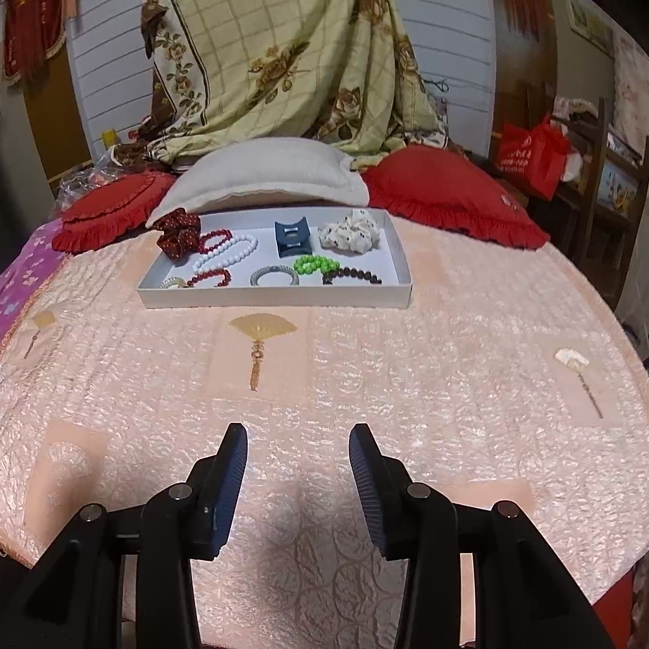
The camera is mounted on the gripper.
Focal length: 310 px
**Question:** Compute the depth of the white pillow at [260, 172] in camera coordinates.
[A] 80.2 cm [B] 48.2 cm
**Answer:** [B] 48.2 cm

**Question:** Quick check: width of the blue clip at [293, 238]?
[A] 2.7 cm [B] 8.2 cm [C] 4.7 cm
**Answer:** [C] 4.7 cm

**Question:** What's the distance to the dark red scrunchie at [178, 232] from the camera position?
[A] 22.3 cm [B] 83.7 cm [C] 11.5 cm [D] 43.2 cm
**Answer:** [D] 43.2 cm

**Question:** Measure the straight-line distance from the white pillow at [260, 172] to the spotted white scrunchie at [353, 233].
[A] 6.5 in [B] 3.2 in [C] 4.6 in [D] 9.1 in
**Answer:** [D] 9.1 in

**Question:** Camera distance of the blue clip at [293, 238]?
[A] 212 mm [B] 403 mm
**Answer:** [B] 403 mm

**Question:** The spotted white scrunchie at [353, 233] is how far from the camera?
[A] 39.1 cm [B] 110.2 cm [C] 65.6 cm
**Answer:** [A] 39.1 cm

